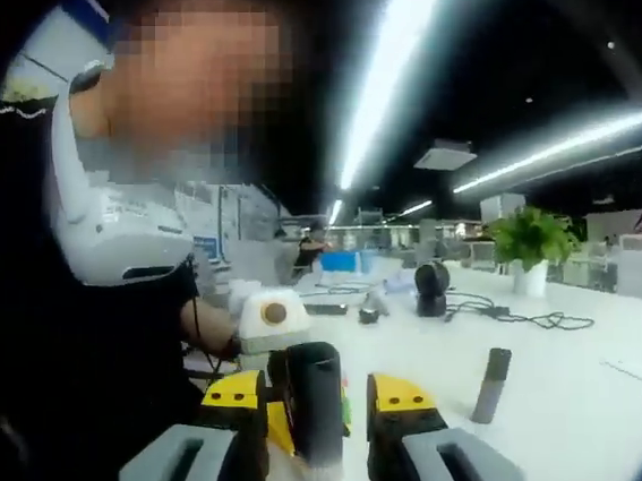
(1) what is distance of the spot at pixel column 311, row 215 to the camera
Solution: I'd estimate 5528 mm.
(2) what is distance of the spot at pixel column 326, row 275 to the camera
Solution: I'd estimate 1333 mm.
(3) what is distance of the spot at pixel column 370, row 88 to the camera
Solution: I'd estimate 2199 mm.
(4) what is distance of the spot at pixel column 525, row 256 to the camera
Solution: I'd estimate 559 mm.
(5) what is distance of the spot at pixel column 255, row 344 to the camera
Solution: I'd estimate 223 mm.
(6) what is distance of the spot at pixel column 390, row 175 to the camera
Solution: I'd estimate 4804 mm.
